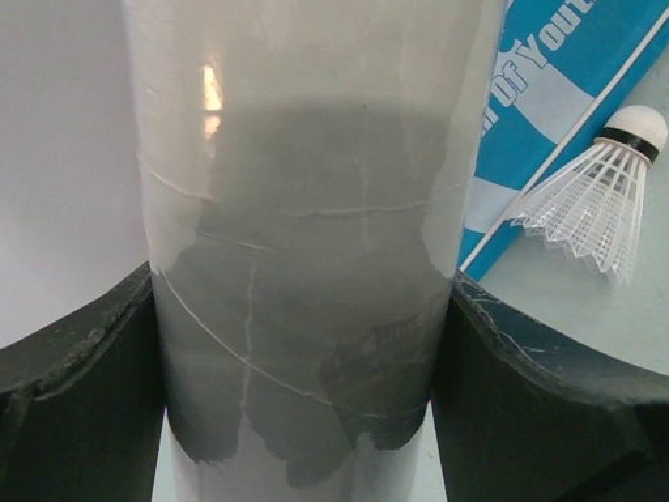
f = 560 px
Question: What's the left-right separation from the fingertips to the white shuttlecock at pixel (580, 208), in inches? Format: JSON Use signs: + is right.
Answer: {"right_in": 4.7}

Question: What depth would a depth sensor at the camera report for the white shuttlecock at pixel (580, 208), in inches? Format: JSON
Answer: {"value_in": 9.7}

